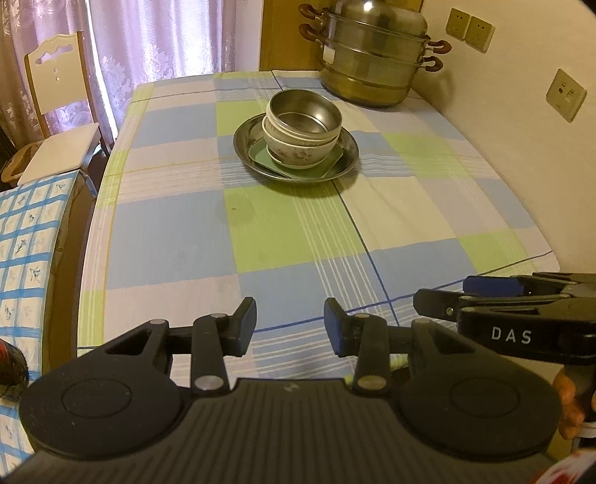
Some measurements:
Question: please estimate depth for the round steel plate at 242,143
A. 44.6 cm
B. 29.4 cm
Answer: A

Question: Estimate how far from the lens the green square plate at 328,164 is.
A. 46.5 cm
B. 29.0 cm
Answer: A

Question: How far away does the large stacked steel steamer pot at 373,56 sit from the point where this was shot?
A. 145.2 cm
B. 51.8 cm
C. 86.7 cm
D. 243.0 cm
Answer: B

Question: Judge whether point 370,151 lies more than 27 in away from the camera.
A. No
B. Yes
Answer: A

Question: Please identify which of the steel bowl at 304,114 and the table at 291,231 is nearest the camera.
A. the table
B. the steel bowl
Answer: A

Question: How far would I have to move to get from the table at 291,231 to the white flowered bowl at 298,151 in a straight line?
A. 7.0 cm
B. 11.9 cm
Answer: B

